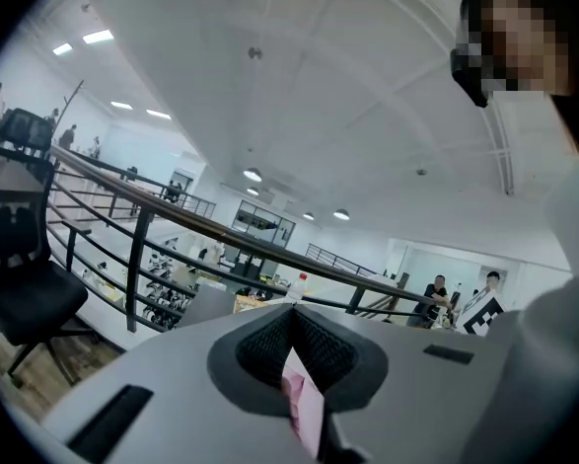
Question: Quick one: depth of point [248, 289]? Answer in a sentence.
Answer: The camera sees point [248, 289] at a depth of 5.6 metres.

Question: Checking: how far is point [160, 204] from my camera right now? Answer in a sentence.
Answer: Measured from the camera, point [160, 204] is 0.6 metres away.

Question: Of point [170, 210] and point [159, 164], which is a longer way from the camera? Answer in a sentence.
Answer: In this photo, of point [170, 210] and point [159, 164], the more distant one is point [159, 164].

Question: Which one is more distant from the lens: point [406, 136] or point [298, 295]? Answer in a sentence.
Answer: In terms of distance to the camera, between point [406, 136] and point [298, 295] the larger belongs to point [406, 136].

